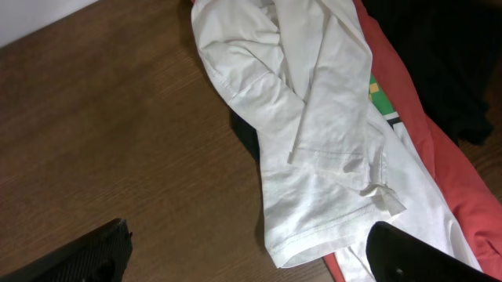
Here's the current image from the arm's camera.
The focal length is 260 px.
<question>Along the gripper's axis, how far is the dark garment at (443, 34) ahead of the jaws?</question>
<answer>25.8 cm.</answer>
<question>I'm trying to aim at the white garment at (288, 71) — tell me the sideways and up/down shift.</question>
<answer>4.1 cm right and 2.5 cm up.</answer>
<question>To line the hand up with the dark garment at (443, 34), how far left or right, and how far up or down?</question>
<answer>23.2 cm right and 6.2 cm up.</answer>
<question>Is the red garment at (474, 206) left or right of the gripper, and by how much?</question>
<answer>23.6 cm right.</answer>
<question>From the tips of the fingers, how far forward along the approach axis is the white garment at (288, 71)?</question>
<answer>20.7 cm.</answer>
